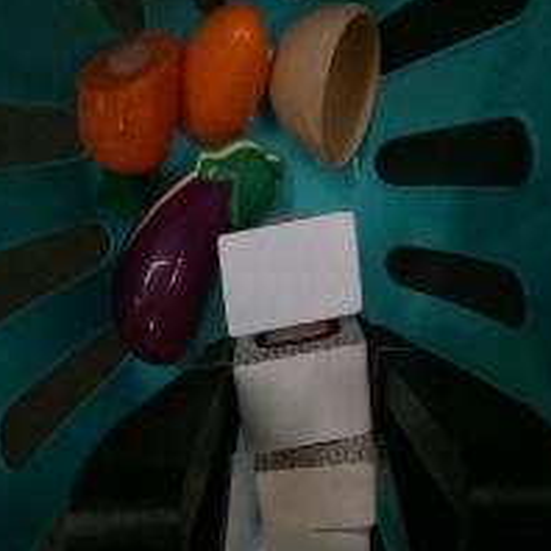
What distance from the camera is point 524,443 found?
2.91 inches

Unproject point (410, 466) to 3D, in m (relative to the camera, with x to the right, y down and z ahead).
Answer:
(0.035, 0.037, 0.113)

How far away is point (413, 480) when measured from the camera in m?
0.111

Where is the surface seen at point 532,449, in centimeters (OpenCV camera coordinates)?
(4.4, 2.2, 7.3)

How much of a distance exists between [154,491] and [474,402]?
0.063 metres

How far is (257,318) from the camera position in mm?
121

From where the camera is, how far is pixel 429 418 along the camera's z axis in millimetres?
85

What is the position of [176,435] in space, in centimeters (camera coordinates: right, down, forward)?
(-1.9, 2.3, 8.3)

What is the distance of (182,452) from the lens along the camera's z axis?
7.8cm

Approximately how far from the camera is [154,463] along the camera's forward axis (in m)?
0.075

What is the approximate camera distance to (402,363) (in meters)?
0.109

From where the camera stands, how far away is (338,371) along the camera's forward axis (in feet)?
0.384

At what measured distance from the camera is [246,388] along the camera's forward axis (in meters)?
0.117
